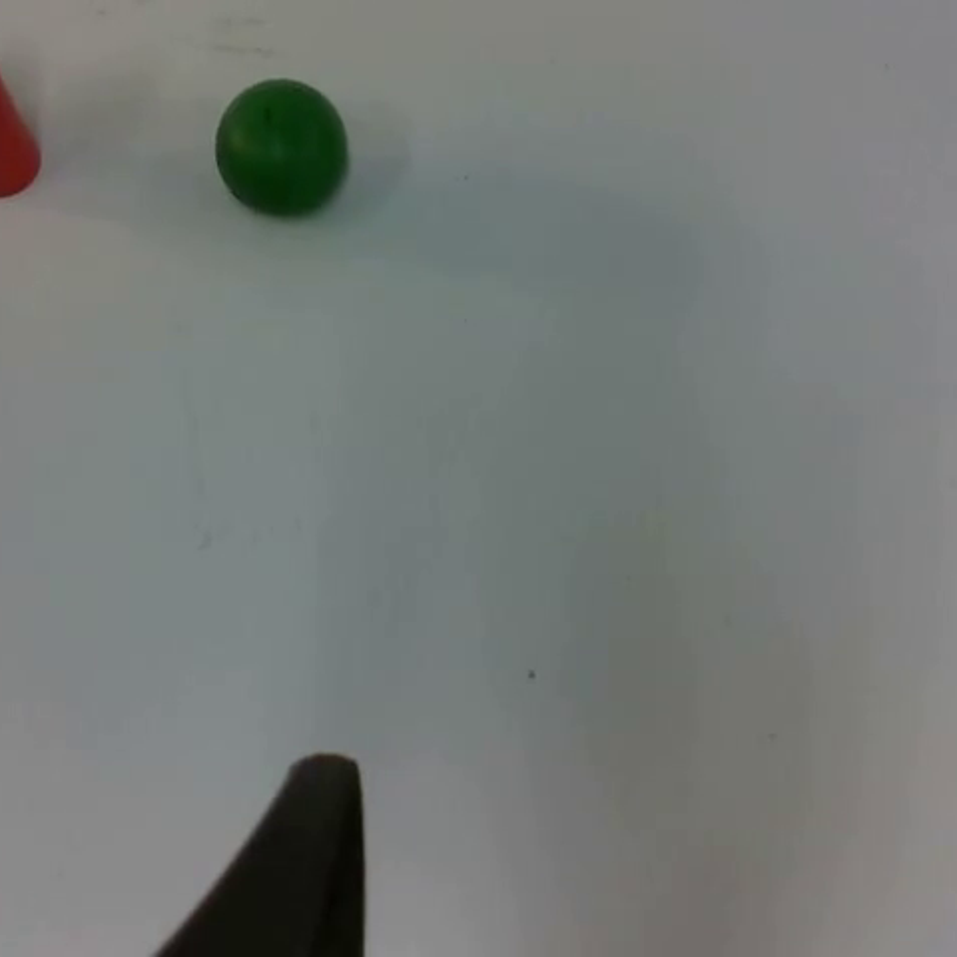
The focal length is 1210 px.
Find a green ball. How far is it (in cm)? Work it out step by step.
Pixel: (282, 134)
Edge pixels: (282, 80), (282, 214)
Apparent size = 214 - 80 = 134 px
Physical size ~ 4.2 cm
Depth = focal length * physical size / apparent size = 1210 * 4.2 / 134 = 37.9 cm
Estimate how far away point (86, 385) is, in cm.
40.9
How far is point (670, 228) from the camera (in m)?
0.422
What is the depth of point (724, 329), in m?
0.409
